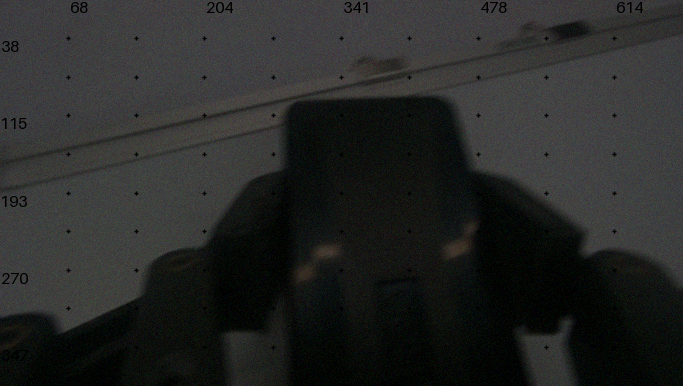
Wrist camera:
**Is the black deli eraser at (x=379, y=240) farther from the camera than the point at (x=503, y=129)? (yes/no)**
No.

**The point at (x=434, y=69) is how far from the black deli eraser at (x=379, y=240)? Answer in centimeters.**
9.7

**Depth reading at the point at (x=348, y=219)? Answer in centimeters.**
7.7

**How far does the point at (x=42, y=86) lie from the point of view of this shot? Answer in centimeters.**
14.7

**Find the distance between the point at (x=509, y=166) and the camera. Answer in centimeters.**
12.9

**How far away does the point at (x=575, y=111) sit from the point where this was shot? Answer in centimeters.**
14.2

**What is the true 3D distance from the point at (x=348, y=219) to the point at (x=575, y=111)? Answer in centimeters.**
12.2

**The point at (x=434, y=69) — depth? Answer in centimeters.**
14.4

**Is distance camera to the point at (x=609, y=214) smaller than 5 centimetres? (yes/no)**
No.

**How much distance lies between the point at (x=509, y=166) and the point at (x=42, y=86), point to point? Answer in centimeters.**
19.3

